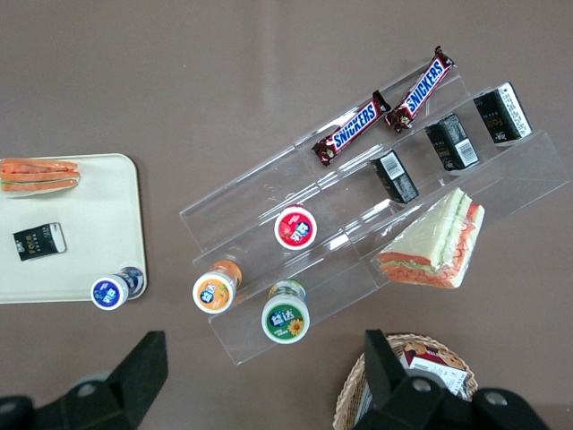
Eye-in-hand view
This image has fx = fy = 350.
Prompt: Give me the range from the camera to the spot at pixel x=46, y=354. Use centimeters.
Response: 66 centimeters

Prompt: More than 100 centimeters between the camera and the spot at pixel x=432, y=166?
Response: No

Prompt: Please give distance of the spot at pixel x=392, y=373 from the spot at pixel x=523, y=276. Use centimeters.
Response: 64 centimeters

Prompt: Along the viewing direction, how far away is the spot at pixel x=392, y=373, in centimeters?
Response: 11 centimeters

